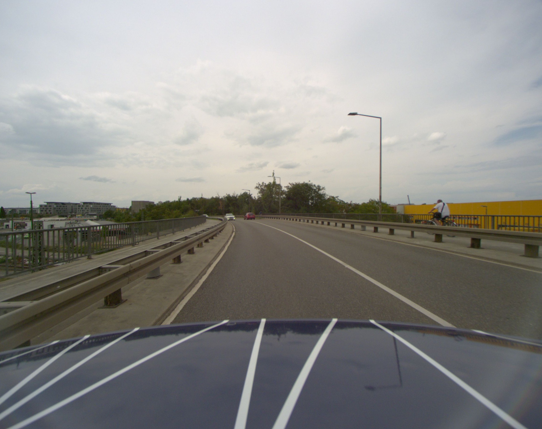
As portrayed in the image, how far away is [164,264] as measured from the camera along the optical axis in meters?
4.43

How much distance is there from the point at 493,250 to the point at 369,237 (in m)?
4.44

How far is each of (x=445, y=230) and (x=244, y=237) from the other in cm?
1023

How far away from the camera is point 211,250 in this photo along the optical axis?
8.69m

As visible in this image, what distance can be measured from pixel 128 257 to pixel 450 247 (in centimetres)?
1076

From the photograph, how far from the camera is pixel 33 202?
28.3 metres

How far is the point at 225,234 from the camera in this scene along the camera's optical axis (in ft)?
48.1

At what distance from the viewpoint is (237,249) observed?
953 centimetres

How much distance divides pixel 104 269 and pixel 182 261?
1993 millimetres

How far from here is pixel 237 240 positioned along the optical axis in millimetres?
12227

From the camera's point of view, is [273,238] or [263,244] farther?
[273,238]

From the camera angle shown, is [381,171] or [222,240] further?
[381,171]

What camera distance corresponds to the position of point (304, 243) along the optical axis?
9.35m

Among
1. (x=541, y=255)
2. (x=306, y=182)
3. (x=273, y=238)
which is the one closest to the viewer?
(x=541, y=255)

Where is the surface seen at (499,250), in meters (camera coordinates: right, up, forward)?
(6.68, -1.06, 6.42)

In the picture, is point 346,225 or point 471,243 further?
point 346,225

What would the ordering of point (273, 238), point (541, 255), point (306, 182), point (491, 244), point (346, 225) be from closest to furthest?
1. point (541, 255)
2. point (491, 244)
3. point (273, 238)
4. point (346, 225)
5. point (306, 182)

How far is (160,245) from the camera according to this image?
937cm

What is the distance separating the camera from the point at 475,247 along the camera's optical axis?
22.6 ft

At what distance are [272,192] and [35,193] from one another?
133ft

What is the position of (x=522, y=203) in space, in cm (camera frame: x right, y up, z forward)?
(9039, 388, 7887)

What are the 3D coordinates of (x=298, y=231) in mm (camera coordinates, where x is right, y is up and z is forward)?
(1846, -1127, 14100)

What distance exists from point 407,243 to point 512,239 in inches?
115
